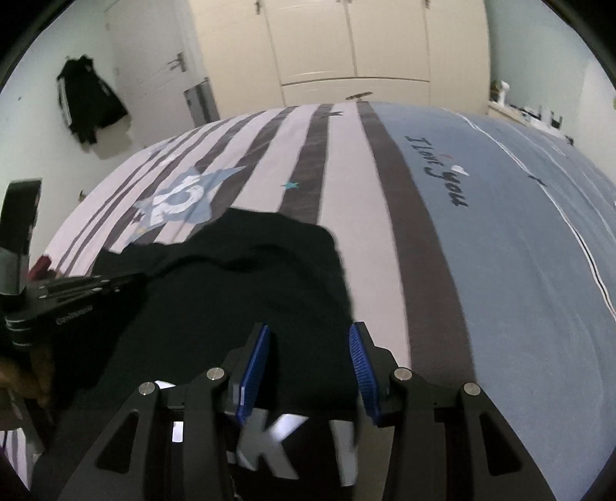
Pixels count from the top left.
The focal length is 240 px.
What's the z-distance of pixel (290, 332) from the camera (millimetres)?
approx. 125 mm
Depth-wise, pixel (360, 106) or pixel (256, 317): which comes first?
pixel (256, 317)
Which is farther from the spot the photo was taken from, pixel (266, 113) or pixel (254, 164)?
pixel (266, 113)
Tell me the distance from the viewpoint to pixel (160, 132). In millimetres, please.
approx. 1605 mm
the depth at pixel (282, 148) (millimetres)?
approx. 328 mm
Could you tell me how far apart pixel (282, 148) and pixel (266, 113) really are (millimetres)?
approx. 323 mm
